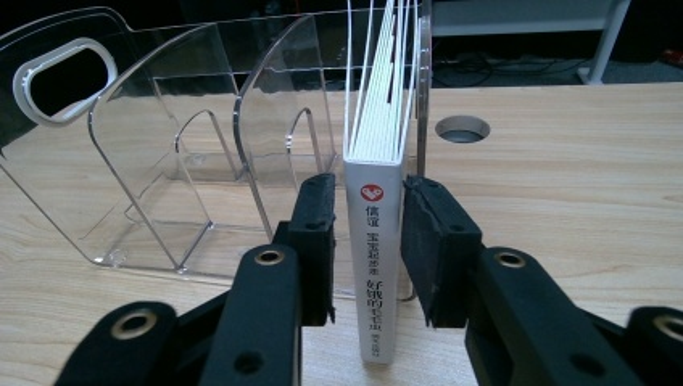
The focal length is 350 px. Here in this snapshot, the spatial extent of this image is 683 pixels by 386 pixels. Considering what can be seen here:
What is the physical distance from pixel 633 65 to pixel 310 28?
2099mm

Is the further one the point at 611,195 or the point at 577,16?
the point at 577,16

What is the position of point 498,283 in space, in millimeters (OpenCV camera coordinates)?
(28, 17, 63)

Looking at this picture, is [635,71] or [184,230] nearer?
[184,230]

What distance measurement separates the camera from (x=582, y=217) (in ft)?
0.780

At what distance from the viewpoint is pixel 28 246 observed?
0.289 metres

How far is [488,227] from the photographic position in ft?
0.793

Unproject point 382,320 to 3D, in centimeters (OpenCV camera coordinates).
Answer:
(1.8, 5.5, 15.0)

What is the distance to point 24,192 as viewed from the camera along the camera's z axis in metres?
0.212

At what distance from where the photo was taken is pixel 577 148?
292 mm

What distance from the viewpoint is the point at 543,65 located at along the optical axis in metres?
1.771

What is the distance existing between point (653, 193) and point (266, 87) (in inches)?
10.75

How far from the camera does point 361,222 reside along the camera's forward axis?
0.103 meters

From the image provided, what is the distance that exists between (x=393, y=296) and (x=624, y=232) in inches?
7.37

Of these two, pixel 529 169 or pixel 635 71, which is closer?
pixel 529 169

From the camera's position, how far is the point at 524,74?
171.5cm

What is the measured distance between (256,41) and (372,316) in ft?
0.716
